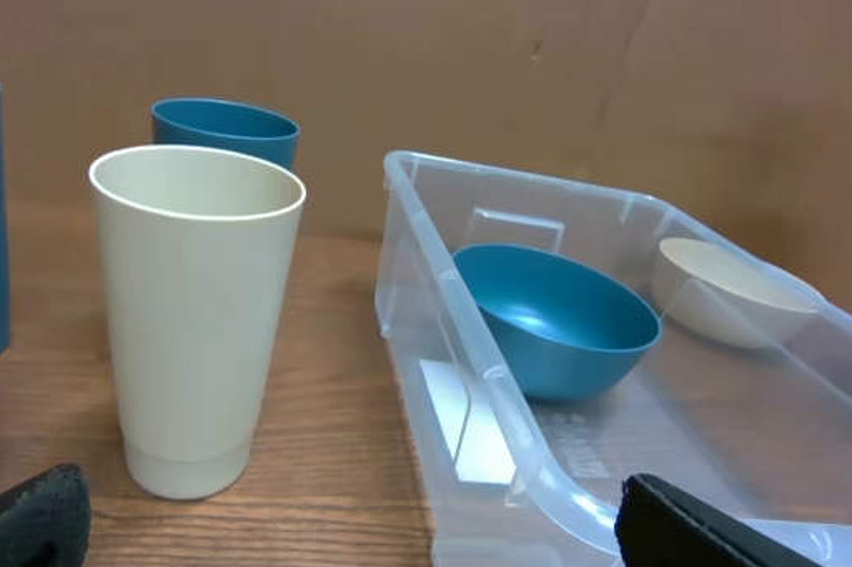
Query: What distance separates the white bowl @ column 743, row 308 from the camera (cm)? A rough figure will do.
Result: Around 40cm.
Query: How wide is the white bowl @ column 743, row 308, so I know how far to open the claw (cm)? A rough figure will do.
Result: Around 6cm.
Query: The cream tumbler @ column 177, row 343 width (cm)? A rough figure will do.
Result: Around 7cm.
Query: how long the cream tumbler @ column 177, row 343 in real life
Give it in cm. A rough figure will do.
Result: Around 18cm.
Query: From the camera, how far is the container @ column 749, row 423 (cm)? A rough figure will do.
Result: Around 38cm.
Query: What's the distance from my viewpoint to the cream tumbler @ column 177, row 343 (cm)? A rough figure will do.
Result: Around 23cm.
